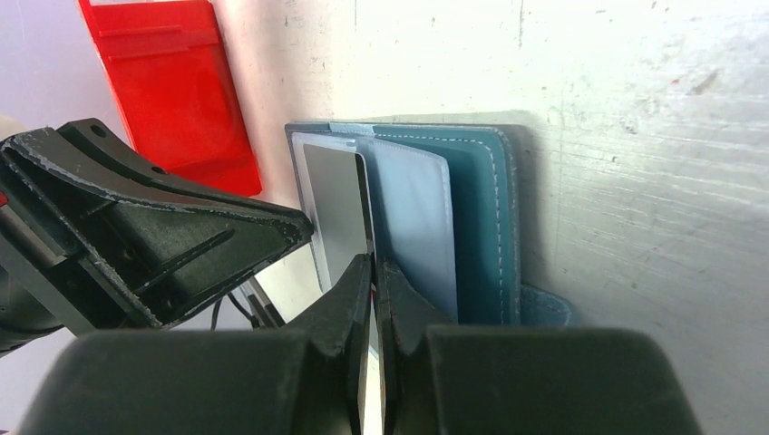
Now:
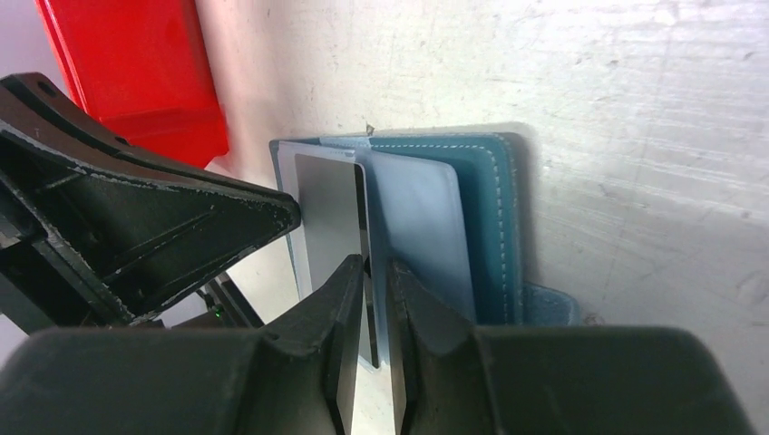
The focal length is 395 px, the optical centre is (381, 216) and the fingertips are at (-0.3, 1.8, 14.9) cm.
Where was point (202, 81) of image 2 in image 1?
[237, 131]
